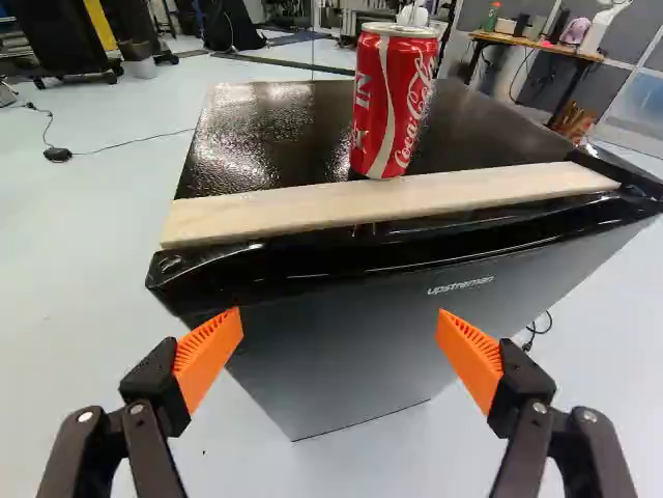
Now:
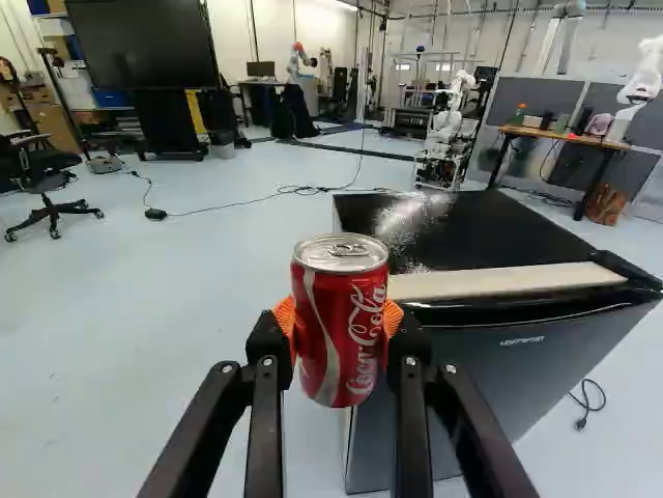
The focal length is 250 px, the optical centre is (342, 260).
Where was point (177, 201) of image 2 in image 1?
[86, 136]
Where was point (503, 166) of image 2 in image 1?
[473, 82]
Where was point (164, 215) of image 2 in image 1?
[68, 154]
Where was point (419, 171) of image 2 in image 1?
hidden
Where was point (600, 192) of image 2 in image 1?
[567, 112]
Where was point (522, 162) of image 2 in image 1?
[492, 76]
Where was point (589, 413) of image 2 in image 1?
[535, 336]
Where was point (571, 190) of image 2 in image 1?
[538, 111]
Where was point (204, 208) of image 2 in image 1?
[119, 142]
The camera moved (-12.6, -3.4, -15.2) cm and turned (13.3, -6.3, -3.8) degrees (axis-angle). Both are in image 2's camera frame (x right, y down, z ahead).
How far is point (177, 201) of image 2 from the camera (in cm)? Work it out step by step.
Match in image 1: (86, 136)
Lens distortion: too large to triangulate
Depth by eye ~ 246.4 cm
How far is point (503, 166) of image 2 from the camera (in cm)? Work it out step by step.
Match in image 1: (473, 82)
Lens distortion: small
Corrected for the turn = (473, 82) rotated by (-13.3, 6.3, 3.8) degrees = (500, 159)
Disparity in y = 159 - 166 = -7 px, too small to triangulate
Depth by eye ~ 320.8 cm
